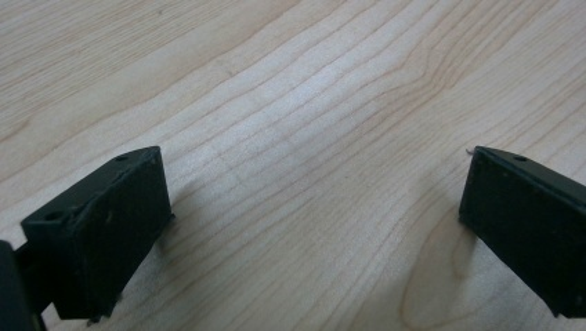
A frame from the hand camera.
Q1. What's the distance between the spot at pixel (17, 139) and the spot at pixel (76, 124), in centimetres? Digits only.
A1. 2.2

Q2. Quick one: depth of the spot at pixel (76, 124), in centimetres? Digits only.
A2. 11.6

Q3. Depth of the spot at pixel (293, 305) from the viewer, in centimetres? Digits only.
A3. 9.2

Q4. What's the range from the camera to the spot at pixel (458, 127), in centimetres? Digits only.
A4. 11.6

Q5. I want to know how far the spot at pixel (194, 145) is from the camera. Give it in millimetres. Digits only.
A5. 112

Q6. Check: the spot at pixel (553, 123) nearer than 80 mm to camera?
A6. no

